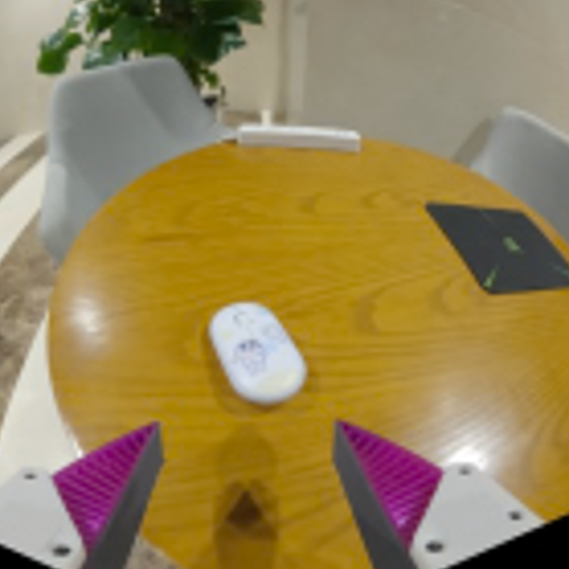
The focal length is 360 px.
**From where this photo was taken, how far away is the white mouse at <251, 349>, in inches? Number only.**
10.8

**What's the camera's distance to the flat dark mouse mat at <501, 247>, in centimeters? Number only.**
45.3

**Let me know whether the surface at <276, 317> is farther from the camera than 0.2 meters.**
Yes.

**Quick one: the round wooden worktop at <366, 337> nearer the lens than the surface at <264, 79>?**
Yes.

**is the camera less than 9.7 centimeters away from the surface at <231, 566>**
No.

